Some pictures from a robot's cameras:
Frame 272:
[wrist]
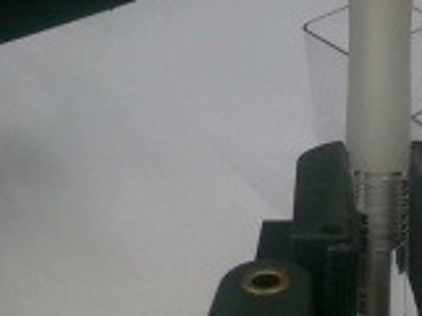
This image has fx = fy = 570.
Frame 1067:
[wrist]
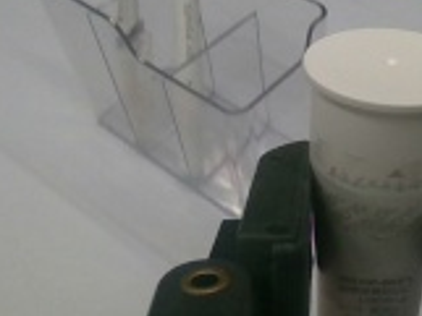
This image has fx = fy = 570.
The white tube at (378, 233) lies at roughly 0.083 meters from the camera.
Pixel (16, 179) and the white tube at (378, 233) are 0.273 meters apart.
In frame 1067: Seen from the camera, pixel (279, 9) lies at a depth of 0.253 meters.
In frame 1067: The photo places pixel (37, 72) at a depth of 0.380 meters.
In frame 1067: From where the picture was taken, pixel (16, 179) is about 0.326 meters away.
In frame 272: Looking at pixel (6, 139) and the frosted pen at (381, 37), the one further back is pixel (6, 139).
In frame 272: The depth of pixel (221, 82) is 0.472 meters.
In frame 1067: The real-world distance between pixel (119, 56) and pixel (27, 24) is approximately 0.184 meters.
